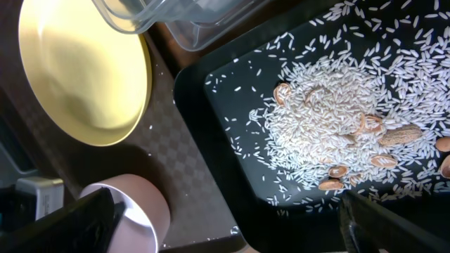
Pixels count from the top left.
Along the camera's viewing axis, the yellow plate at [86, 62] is 26.7 cm out.
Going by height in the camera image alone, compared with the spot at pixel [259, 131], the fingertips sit lower.
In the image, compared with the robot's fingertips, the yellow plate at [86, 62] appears higher.
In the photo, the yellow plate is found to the left of the gripper.
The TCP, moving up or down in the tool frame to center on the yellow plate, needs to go 2.8 cm up.
